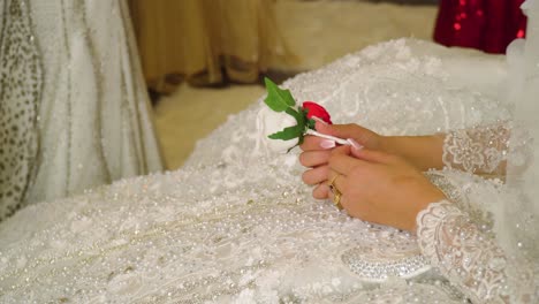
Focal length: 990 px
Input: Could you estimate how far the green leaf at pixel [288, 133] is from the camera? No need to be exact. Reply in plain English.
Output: Estimated at 135 centimeters.
